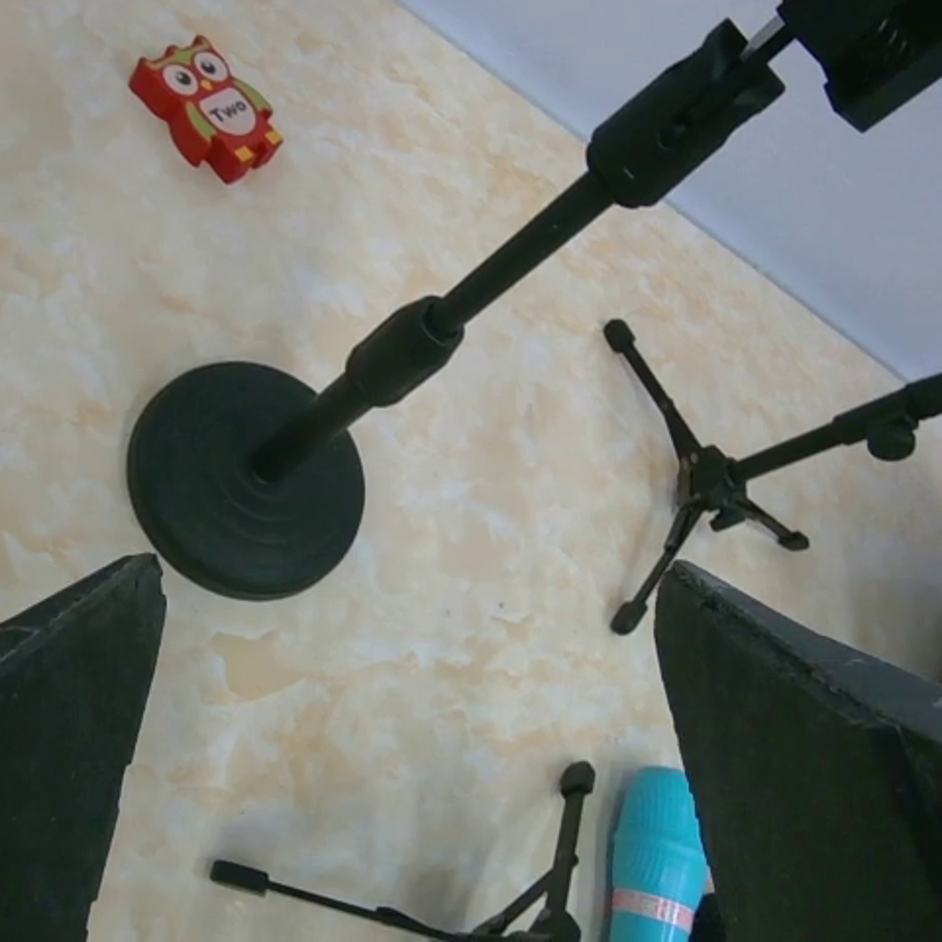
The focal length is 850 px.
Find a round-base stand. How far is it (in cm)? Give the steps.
Pixel: (256, 534)
Edge pixels: (167, 387), (320, 577)
Size in the image = √((320 - 167)² + (577 - 387)²) = 244 px
Physical size ≈ 10.6 cm
Distance = focal length · physical size / size in the image = 850 · 10.6 / 244 = 36.9 cm
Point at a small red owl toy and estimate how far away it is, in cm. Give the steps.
Pixel: (210, 106)
Edge pixels: (157, 59), (260, 165)
Size in the image = √((260 - 157)² + (165 - 59)²) = 148 px
Physical size ≈ 7.0 cm
Distance = focal length · physical size / size in the image = 850 · 7.0 / 148 = 40.2 cm
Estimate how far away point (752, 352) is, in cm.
67.7
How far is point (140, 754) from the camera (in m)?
0.320
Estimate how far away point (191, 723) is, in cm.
33.5
